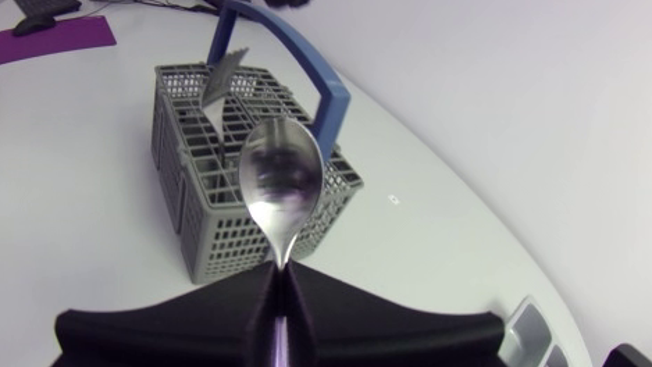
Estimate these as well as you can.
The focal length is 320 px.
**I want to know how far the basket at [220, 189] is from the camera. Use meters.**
0.211 meters.

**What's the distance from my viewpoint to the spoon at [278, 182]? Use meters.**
0.115 meters.

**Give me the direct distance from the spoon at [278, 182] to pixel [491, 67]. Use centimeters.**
65.2 centimeters.

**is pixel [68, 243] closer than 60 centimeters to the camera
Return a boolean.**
True

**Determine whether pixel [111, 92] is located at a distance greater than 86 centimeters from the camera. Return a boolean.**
False

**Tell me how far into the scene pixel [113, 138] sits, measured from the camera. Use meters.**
0.354 meters.

